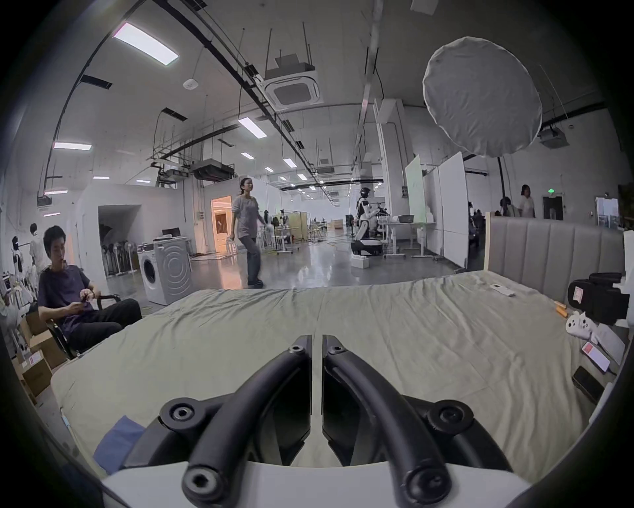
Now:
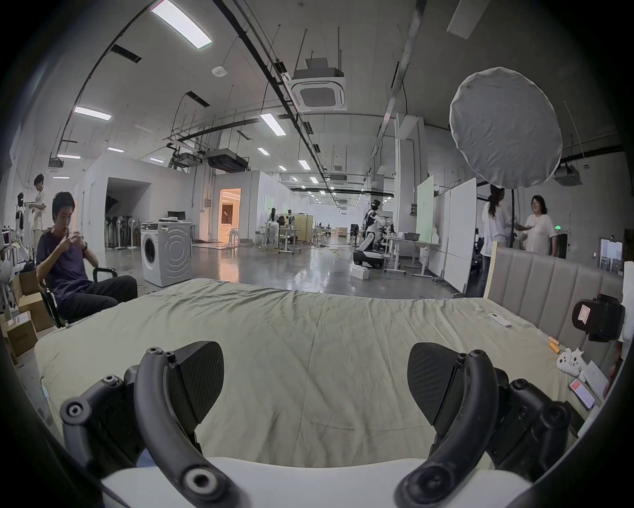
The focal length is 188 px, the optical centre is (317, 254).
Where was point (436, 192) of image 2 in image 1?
[424, 172]
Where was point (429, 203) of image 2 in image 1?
[419, 183]
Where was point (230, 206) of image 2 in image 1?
[223, 215]
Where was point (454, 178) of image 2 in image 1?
[441, 154]
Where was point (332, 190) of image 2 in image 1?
[321, 183]
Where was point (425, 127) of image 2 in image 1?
[404, 108]
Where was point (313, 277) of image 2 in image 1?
[316, 273]
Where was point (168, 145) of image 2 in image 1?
[153, 164]
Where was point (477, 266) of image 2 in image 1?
[476, 239]
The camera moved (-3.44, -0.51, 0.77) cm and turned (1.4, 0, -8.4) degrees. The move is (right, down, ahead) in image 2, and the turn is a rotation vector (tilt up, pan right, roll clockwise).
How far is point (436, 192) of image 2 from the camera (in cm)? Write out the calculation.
Match in image 1: (424, 172)
Lens distortion: too large to triangulate
Estimated depth ≈ 366.0 cm
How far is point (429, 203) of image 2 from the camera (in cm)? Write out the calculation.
Match in image 1: (419, 183)
Lens distortion: too large to triangulate
Estimated depth ≈ 353.3 cm
